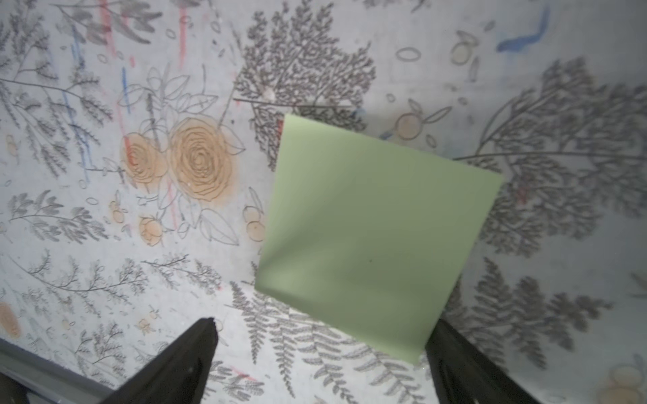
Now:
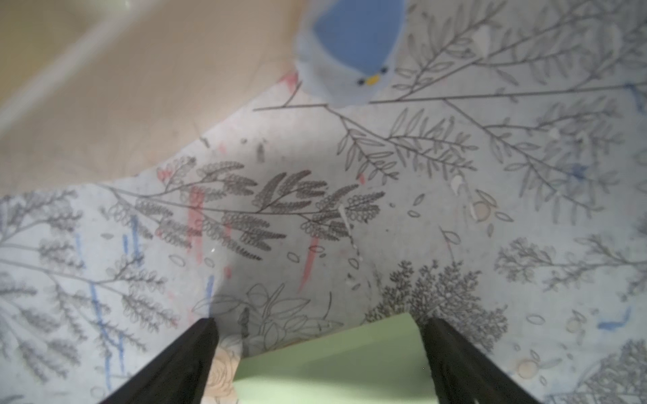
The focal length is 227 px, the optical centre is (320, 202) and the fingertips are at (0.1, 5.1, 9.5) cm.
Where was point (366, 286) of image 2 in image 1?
[229, 50]
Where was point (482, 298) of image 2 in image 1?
[340, 38]
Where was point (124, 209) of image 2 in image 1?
[67, 21]
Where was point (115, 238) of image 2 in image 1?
[67, 48]
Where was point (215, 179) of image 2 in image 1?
out of view
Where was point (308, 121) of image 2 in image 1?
out of view
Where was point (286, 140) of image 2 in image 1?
out of view
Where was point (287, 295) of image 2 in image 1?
[173, 74]
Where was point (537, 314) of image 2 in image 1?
[410, 46]
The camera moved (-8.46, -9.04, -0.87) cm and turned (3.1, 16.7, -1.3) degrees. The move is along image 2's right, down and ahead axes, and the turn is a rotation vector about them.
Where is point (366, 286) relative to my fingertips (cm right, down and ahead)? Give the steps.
In image 1: (229, 50)
Lens distortion: small
Corrected for the turn = (229, 50) rotated by (-3.1, -16.7, 1.3) degrees = (149, 39)
Parallax in y = 39 - 286 = -247 px
Pixels from centre = 39 - 202 = -163 px
Depth = (focal length * move down - pixels from centre * move ahead) / parallax = (227 * (-9.04) - (-163) * (-0.87)) / (-247) = (-2052.08 - 141.81) / (-247) = -2193.89 / (-247) = 8.9 cm
Right of the camera: about 1.8 cm
Down from the camera: about 3.1 cm
From the fingertips = (right, down, depth) - fingertips = (1.8, 3.1, 8.9) - (0.1, 5.1, 9.5) = (1.7, -2.0, -0.6) cm
Between the fingers? no
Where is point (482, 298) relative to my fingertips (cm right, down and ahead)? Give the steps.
In image 1: (340, 38)
Lens distortion: small
Corrected for the turn = (340, 38) rotated by (-3.1, -16.7, 1.3) degrees = (277, 54)
Parallax in y = 54 - 298 = -244 px
Pixels from centre = 54 - 202 = -148 px
Depth = (focal length * move down - pixels from centre * move ahead) / parallax = (227 * (-9.04) - (-148) * (-0.87)) / (-244) = (-2052.08 - 128.76) / (-244) = -2180.84 / (-244) = 8.9 cm
Right of the camera: about 6.4 cm
Down from the camera: about 3.5 cm
From the fingertips = (right, down, depth) - fingertips = (6.4, 3.5, 8.9) - (0.1, 5.1, 9.5) = (6.3, -1.6, -0.6) cm
Between the fingers? no
